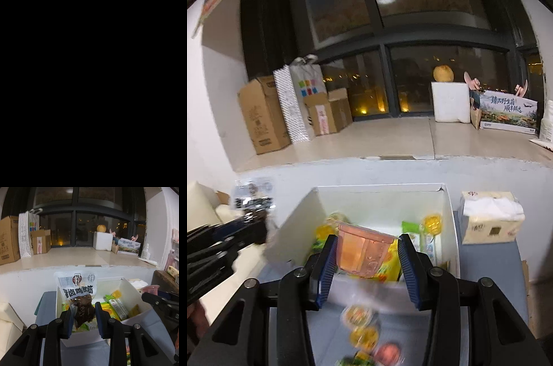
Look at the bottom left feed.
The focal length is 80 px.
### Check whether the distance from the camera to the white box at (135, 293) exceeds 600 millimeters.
No

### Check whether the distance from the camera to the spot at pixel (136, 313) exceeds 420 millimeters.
No

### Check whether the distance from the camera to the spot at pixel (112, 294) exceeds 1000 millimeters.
No

